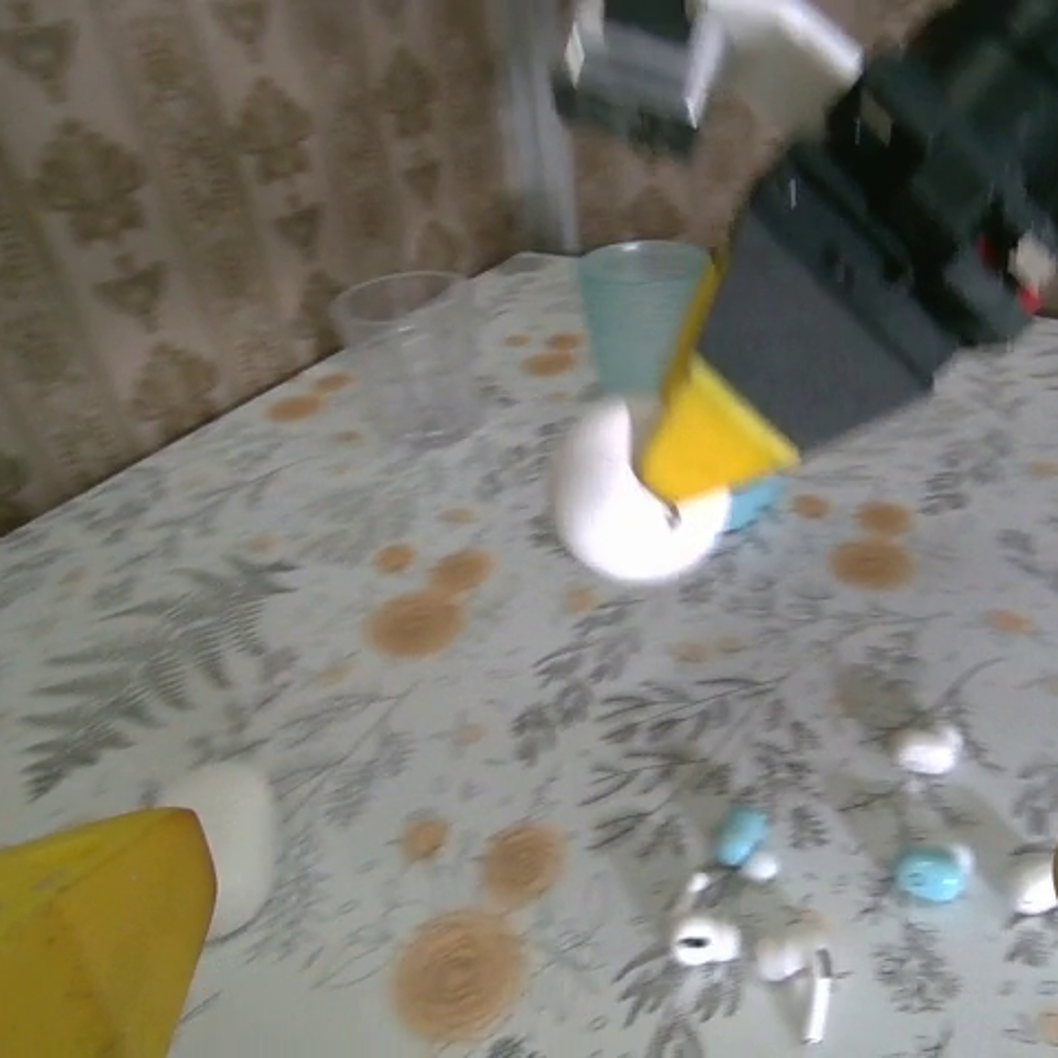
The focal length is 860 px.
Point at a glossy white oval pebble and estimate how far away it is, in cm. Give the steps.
Location: (228, 794)
Endpoints: (204, 768), (257, 911)
Apparent span = sqrt((257 - 204)**2 + (911 - 768)**2) = 153 px
Real span ~ 5.5 cm
Depth = focal length * real span / apparent span = 860 * 5.5 / 153 = 30.9 cm
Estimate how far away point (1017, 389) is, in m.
0.555
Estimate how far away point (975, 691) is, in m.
0.348
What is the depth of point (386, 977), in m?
0.268
